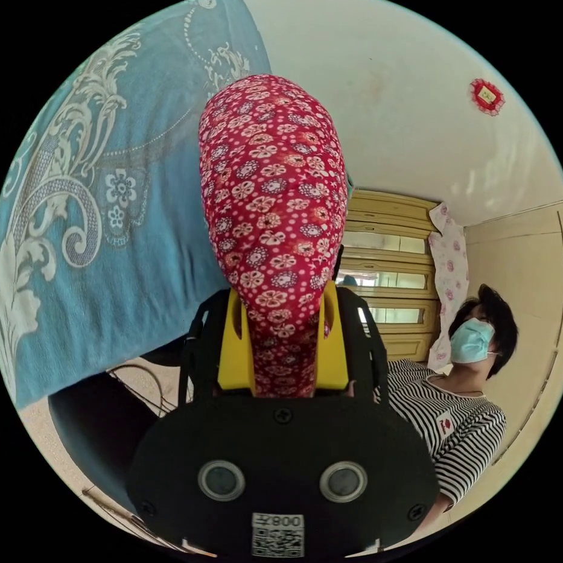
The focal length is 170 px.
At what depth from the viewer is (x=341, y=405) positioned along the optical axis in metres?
0.047

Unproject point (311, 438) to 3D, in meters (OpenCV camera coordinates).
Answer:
(0.009, 0.049, 0.038)

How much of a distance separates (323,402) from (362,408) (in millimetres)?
15

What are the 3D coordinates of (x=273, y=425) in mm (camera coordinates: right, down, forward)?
(-3, 46, 42)

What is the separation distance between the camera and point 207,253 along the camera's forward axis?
0.285m

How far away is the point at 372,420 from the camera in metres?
0.041

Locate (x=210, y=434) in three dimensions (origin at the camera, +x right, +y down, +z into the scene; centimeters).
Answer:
(-2.3, 4.9, 3.8)

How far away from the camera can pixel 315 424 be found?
0.042 meters

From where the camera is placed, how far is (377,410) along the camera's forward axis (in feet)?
0.145

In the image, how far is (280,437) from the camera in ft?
0.128

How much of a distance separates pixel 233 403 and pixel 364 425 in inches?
1.81

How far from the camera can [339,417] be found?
0.043 m

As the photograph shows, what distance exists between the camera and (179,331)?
246 mm

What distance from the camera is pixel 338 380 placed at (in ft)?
0.201
